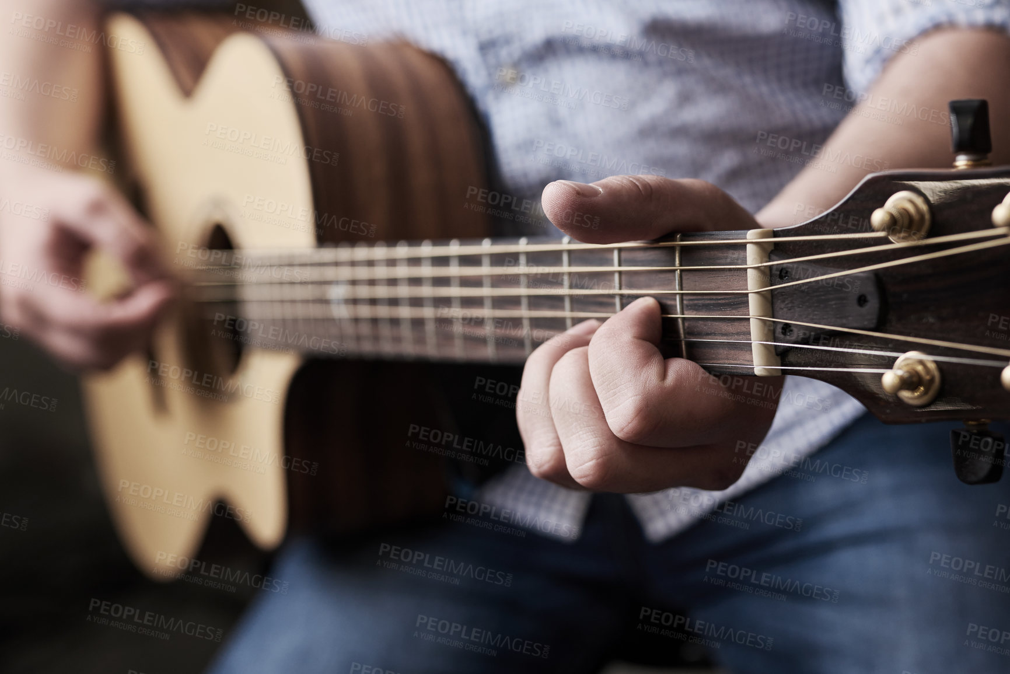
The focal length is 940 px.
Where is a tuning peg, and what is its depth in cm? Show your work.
Position in the image: (970, 132)
Edges: (968, 99), (971, 168)
Size in pixels = sqrt((971 - 968)**2 + (168 - 99)**2) = 69 px
Actual size ~ 2.1 cm
Depth = focal length * actual size / size in pixels = 940 * 2.1 / 69 = 28.6 cm
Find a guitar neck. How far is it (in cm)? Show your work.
Position in the image: (482, 296)
Edges: (203, 300), (744, 292)
Size in pixels = sqrt((744 - 203)**2 + (300 - 292)**2) = 541 px
Actual size ~ 25.3 cm
Depth = focal length * actual size / size in pixels = 940 * 25.3 / 541 = 44.0 cm
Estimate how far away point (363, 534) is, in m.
0.61
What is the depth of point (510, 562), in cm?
56.4
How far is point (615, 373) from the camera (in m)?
0.34
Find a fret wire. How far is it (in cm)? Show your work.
Position in the image: (680, 300)
Edges: (677, 234), (684, 357)
Size in pixels = sqrt((684 - 677)**2 + (357 - 234)**2) = 123 px
Actual size ~ 4.5 cm
Depth = focal length * actual size / size in pixels = 940 * 4.5 / 123 = 34.4 cm
